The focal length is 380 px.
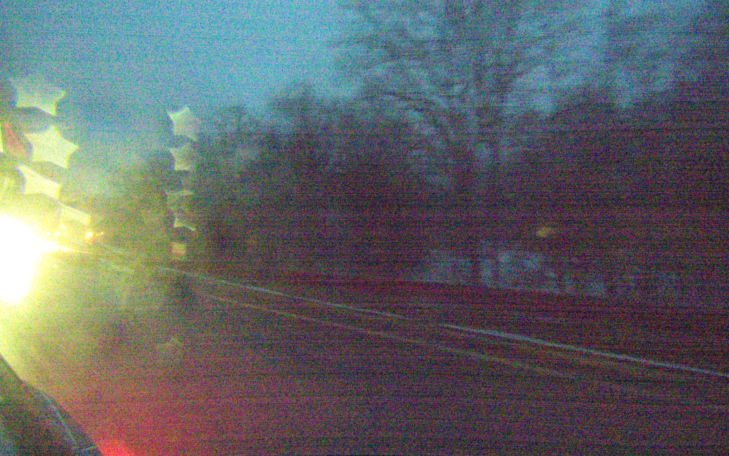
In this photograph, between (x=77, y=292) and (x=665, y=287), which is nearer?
(x=77, y=292)

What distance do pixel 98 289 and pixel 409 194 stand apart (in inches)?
1334

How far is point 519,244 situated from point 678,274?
825 cm

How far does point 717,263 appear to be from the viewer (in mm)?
18121

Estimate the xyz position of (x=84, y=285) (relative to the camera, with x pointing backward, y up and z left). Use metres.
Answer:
(-11.97, -1.79, 8.67)

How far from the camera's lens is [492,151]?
30.4 meters

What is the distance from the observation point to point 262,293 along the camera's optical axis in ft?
100

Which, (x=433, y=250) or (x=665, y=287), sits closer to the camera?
(x=665, y=287)

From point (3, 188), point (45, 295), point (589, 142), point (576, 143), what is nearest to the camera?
point (45, 295)

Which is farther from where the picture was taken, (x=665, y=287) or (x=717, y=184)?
(x=717, y=184)

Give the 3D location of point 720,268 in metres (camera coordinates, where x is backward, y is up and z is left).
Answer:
(-17.38, -1.86, -16.60)

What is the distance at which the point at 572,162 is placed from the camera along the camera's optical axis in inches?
1149

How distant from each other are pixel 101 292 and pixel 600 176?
2449cm

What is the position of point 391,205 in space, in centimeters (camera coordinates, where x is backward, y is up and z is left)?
(-4292, 235, -373)

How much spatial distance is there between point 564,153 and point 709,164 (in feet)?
28.4

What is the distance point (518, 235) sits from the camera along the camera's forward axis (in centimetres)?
2370

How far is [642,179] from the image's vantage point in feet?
73.8

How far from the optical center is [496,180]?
31.0 m

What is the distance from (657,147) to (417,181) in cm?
2004

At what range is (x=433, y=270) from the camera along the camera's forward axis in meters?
28.9

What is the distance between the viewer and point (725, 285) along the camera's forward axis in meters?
16.3

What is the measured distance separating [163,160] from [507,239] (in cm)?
6846

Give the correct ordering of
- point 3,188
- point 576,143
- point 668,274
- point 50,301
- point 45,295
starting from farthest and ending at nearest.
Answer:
point 3,188
point 576,143
point 668,274
point 45,295
point 50,301
